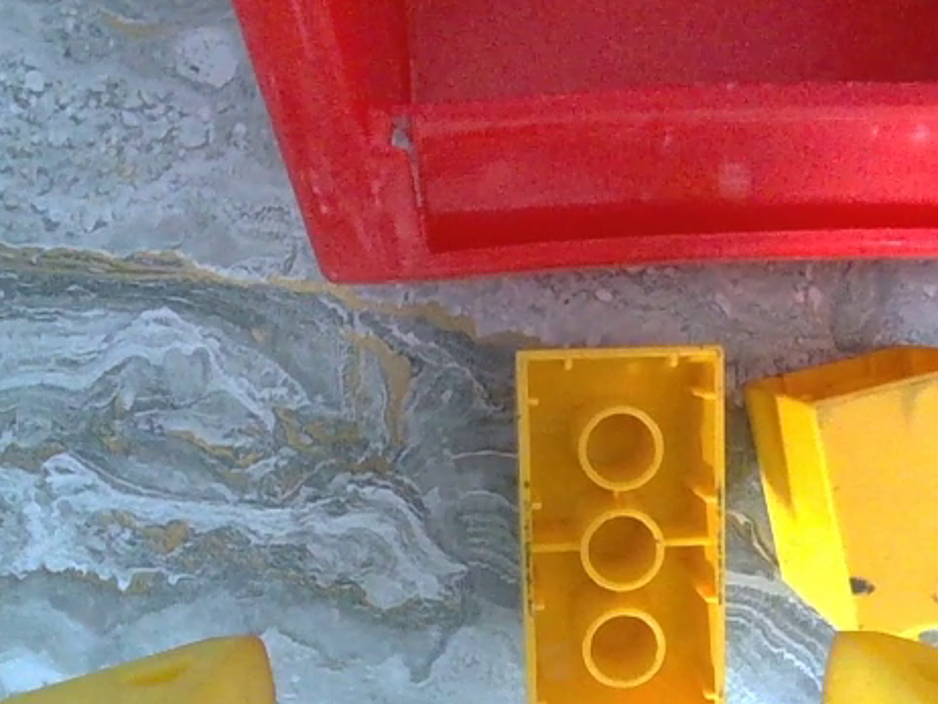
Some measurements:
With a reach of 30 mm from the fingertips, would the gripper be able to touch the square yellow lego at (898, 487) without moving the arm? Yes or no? No
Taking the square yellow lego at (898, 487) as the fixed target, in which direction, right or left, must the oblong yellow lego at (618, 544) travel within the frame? right
